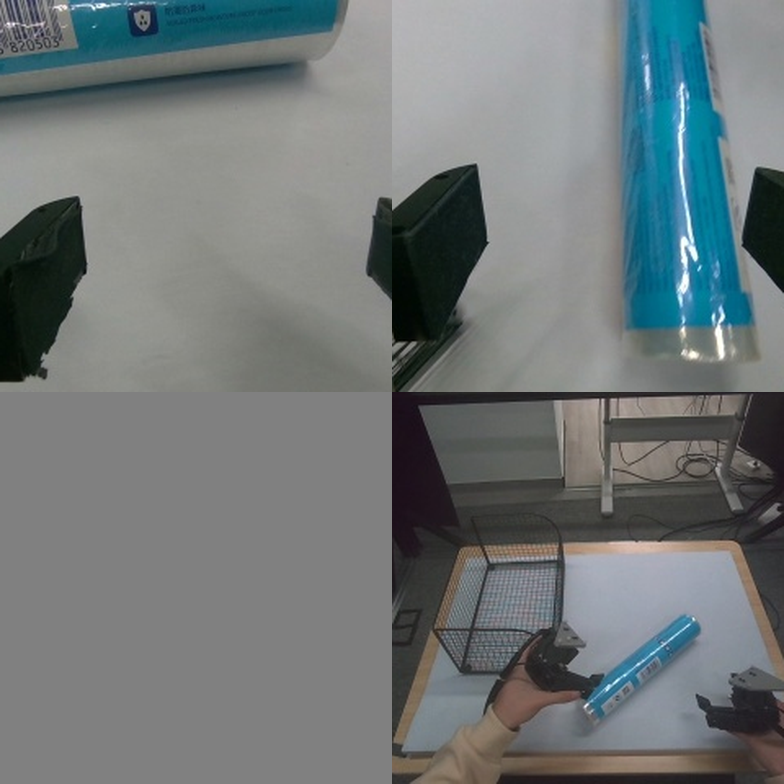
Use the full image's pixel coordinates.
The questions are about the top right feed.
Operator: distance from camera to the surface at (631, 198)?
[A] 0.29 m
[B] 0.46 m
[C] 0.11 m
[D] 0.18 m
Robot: D
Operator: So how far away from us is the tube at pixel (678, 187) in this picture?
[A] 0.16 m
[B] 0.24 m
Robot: A
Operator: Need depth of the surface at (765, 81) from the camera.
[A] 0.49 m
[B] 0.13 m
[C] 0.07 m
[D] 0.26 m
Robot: D
